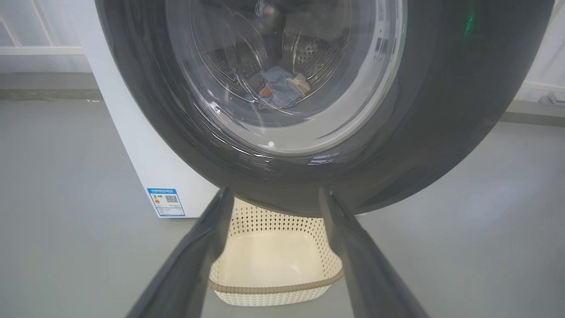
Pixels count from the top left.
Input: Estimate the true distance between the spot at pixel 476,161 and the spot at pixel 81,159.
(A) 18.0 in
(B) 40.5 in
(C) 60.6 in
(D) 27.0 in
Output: C
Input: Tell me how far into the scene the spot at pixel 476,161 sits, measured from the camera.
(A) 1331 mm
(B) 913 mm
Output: B
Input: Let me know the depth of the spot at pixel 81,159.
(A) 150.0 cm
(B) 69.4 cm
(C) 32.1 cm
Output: B
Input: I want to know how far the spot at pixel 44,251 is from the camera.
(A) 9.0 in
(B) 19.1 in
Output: B
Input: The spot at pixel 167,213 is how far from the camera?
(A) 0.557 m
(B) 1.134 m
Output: A
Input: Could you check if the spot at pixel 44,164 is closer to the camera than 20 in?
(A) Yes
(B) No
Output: B
